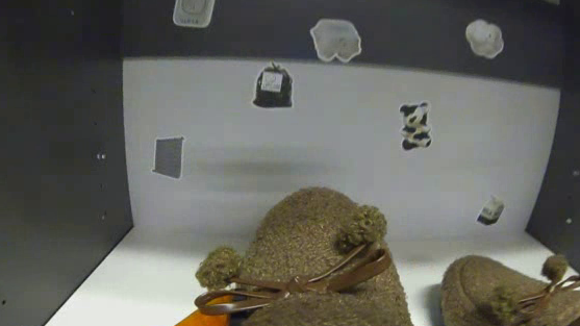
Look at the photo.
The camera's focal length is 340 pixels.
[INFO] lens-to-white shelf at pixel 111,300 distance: 0.214 m
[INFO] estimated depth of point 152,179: 0.322 m
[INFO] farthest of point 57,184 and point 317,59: Point 317,59
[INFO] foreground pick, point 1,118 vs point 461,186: Point 1,118
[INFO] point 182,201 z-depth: 0.333 m
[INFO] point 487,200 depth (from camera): 0.354 m
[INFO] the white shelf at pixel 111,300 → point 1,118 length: 0.173 m
